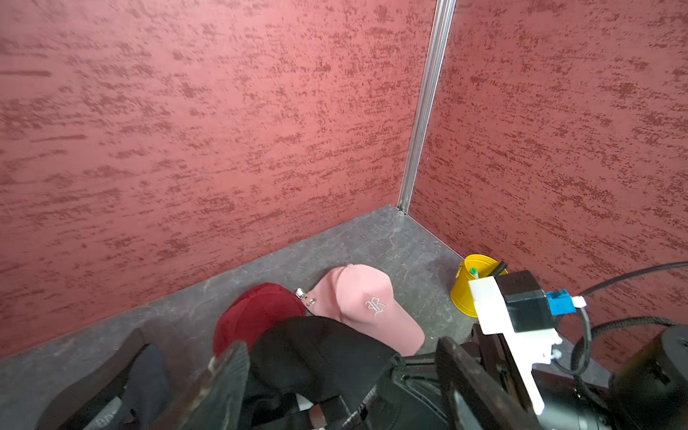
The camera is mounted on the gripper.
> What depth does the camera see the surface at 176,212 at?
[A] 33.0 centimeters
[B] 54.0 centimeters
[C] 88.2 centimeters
[B] 54.0 centimeters
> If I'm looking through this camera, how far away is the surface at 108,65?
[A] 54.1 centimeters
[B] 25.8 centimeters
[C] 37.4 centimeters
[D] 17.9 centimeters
[C] 37.4 centimeters
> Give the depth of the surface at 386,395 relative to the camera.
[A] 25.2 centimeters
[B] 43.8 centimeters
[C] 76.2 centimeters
[A] 25.2 centimeters
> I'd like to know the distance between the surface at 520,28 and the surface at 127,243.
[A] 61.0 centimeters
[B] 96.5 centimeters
[B] 96.5 centimeters
